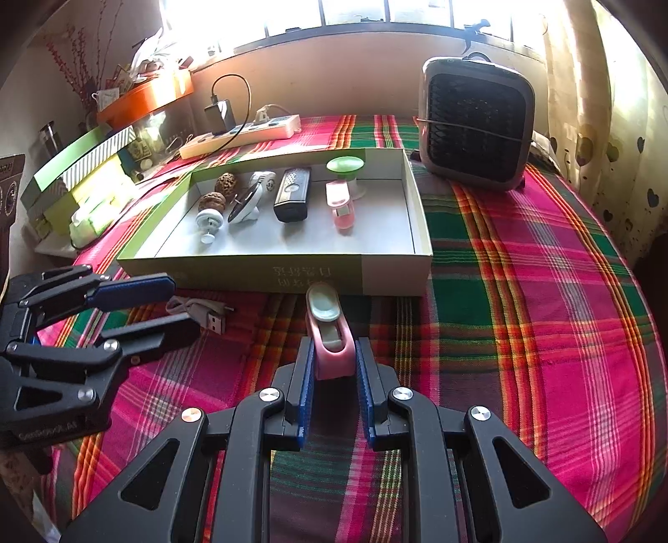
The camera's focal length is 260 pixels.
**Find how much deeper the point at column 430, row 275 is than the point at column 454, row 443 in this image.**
9.8 centimetres

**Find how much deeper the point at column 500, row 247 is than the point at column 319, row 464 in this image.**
7.1 centimetres

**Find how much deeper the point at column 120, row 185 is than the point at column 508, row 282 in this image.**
16.9 centimetres

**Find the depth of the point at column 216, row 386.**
12.6 centimetres

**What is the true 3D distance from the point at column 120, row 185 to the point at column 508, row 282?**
54.8 centimetres

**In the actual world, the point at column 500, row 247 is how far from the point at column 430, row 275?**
7.1 centimetres

